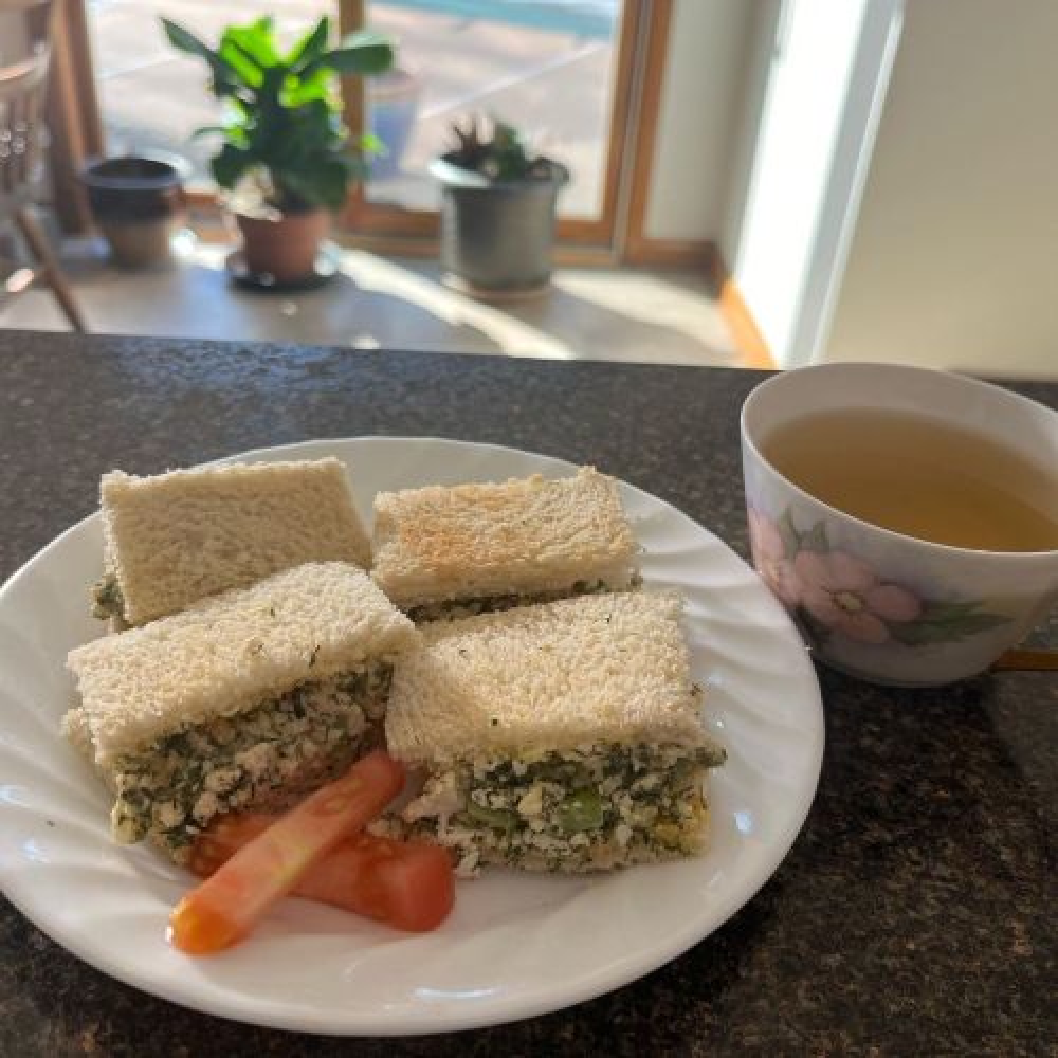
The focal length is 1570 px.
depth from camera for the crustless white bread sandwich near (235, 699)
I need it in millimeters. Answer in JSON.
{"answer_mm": 394}
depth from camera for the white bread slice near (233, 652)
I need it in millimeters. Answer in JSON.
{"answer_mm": 396}
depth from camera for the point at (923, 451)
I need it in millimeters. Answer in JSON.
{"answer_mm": 481}
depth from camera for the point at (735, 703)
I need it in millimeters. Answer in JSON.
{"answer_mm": 422}
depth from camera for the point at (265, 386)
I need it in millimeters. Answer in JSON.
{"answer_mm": 582}
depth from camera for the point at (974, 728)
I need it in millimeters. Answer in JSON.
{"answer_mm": 438}
